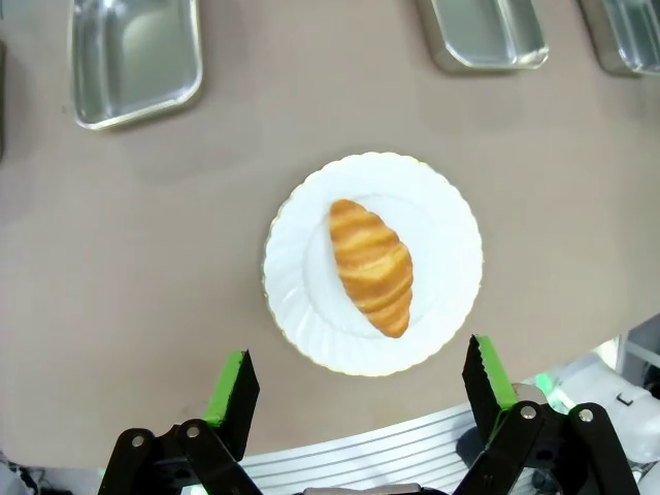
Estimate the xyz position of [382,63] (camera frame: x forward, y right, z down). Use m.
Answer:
(0.343, 0.053, -0.192)

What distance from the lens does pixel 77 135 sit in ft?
1.023

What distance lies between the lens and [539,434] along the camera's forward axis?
82 millimetres

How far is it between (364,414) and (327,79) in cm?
36.5

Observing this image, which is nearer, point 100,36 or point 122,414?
point 100,36

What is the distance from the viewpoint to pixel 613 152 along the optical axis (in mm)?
394

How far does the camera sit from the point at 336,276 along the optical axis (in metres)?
0.363

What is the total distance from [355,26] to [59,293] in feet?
1.396

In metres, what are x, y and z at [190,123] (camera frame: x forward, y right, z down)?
(0.329, -0.135, -0.125)

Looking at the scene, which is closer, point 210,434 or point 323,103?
point 210,434

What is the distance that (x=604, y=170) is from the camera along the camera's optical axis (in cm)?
39.6

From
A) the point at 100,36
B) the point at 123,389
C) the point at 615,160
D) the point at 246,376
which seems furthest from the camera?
the point at 615,160

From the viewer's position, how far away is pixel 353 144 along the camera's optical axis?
35.4 centimetres

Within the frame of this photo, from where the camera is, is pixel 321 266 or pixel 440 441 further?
pixel 440 441

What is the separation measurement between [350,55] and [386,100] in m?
0.059

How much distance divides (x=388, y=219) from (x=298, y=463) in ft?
1.513

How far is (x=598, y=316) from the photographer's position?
1.428 ft

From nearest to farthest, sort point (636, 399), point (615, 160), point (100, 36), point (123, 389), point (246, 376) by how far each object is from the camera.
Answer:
point (246, 376) < point (100, 36) < point (123, 389) < point (615, 160) < point (636, 399)

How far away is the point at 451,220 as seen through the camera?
1.192 ft

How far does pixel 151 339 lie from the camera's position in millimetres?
358

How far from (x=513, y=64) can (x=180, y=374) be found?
0.491 meters

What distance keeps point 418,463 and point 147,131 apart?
26.68 inches

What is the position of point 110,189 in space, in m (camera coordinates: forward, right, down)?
(0.328, -0.220, -0.064)
